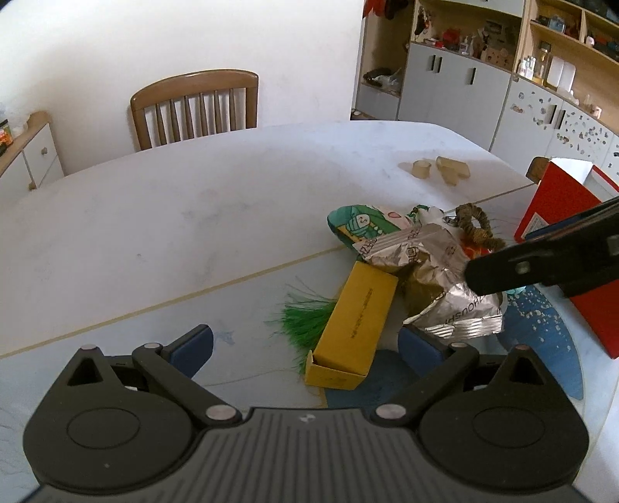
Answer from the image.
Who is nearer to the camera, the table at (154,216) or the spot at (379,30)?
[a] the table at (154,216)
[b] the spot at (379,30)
[a]
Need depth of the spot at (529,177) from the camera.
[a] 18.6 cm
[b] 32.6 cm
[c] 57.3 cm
[c]
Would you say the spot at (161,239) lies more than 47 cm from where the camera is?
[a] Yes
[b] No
[b]
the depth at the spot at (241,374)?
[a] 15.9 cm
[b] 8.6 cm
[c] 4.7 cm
[a]
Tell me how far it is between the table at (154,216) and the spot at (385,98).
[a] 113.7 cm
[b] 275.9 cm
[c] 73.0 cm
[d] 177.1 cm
[b]
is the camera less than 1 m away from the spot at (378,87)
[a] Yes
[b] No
[b]
